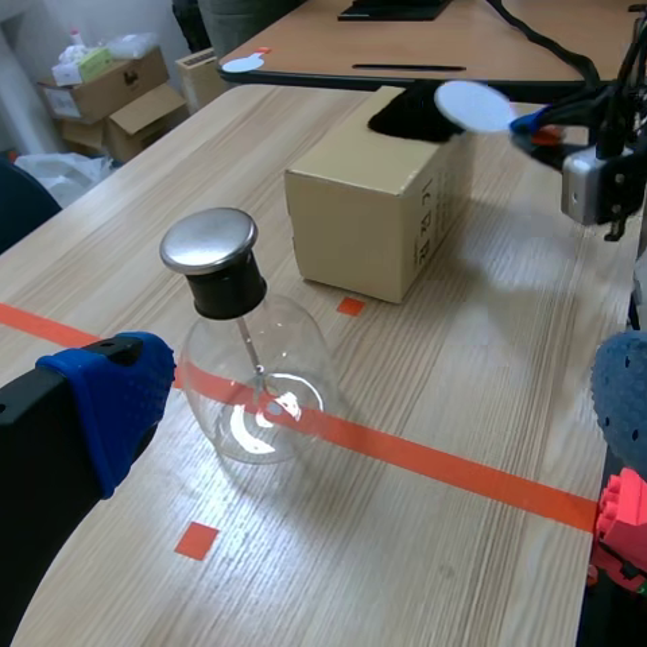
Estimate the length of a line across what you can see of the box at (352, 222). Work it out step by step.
Real span ~ 13.9 cm
Edge pixels: (312, 279), (411, 140)
Apparent span = sqrt((411 - 312)**2 + (279 - 140)**2) = 171 px
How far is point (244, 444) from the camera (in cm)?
32.5
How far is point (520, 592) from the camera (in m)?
0.273
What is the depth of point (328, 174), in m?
0.387
